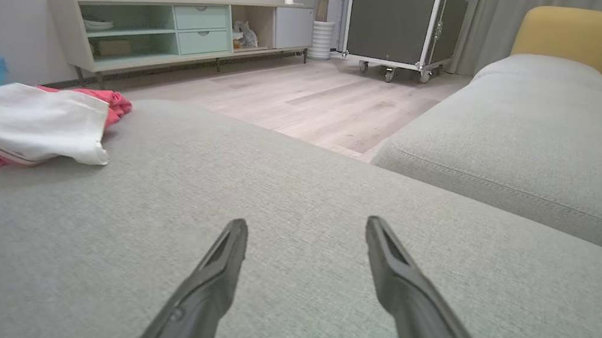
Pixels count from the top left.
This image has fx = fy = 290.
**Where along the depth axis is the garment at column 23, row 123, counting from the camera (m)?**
It's 0.283 meters away.

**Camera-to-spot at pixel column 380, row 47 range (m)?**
It's 2.515 meters away.

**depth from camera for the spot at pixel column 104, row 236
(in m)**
0.214 meters from the camera.

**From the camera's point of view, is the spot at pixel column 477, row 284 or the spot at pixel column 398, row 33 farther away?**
The spot at pixel column 398, row 33 is the more distant one.

